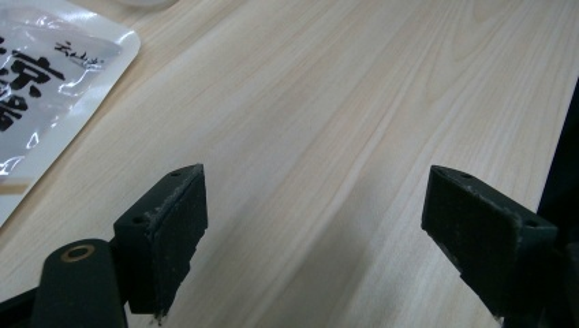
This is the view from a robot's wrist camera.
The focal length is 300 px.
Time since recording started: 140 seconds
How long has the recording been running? 140 seconds
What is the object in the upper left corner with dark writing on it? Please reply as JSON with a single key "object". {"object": "plastic packet"}
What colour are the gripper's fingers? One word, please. Black
In three-dimensional space, how far apart are the surface at (154,194) and the silver packet at (47,96)? Approximately 3.6 inches
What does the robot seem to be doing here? Hovering open over a table, perhaps about to pick something up
